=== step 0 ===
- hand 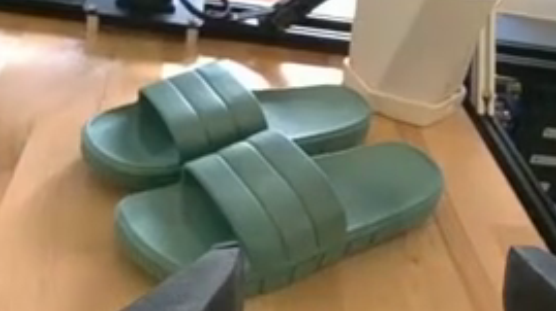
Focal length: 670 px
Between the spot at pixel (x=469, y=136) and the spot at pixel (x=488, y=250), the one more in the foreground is the spot at pixel (x=488, y=250).
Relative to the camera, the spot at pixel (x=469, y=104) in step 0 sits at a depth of 73.4 cm.
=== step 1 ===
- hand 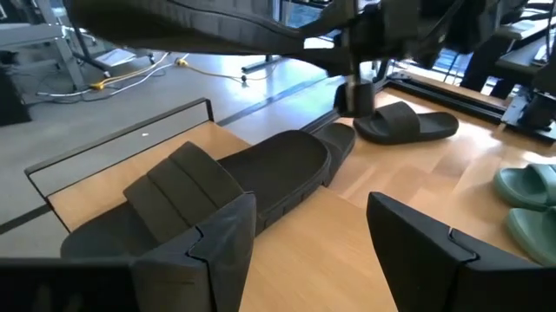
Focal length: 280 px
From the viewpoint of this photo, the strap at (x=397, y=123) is 58.2 cm away.
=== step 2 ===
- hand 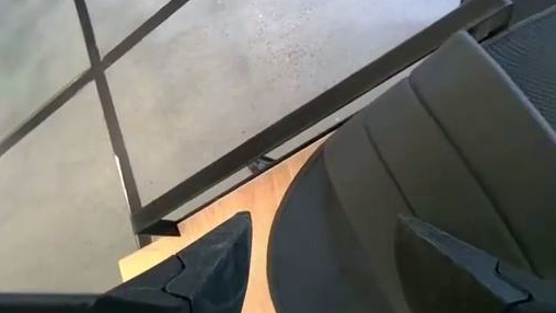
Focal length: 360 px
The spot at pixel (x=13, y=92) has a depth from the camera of 195.9 cm.
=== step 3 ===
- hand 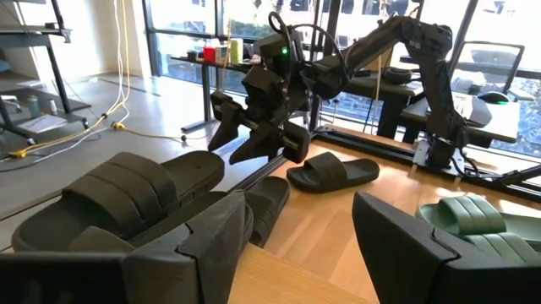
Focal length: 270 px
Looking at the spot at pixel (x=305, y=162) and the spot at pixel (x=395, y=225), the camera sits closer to the spot at pixel (x=395, y=225).
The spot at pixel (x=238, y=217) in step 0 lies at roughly 41.6 cm from the camera.
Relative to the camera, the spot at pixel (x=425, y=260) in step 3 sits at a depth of 6.0 cm.
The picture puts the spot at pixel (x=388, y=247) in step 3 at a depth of 7.6 cm.
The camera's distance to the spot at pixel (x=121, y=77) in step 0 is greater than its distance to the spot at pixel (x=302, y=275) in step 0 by 20.0 cm.
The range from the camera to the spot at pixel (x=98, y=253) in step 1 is 21.2 cm.
